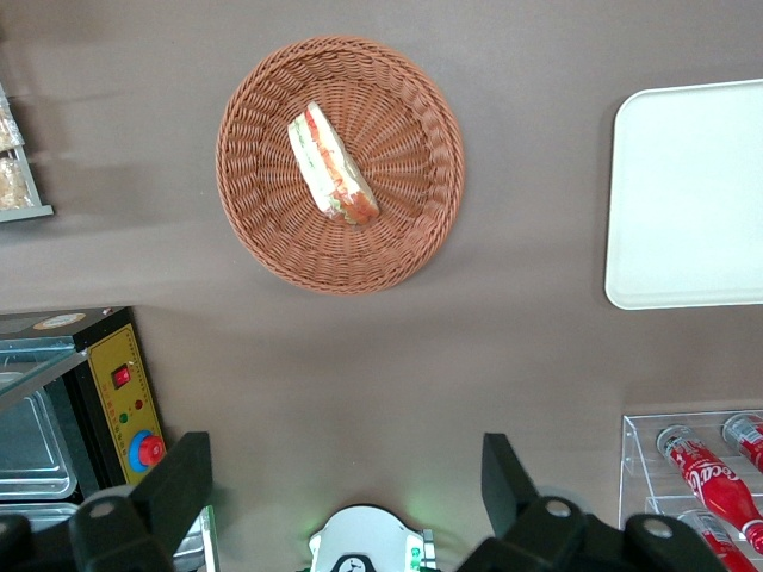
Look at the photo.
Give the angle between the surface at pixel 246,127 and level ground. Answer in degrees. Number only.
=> 60
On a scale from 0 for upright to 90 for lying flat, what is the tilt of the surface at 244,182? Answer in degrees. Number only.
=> 31
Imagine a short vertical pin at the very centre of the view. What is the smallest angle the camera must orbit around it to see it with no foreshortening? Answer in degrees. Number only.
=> 73
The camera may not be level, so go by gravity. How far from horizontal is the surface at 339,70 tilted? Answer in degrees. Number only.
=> 60
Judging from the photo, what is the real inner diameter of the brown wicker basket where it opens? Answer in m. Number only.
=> 0.28
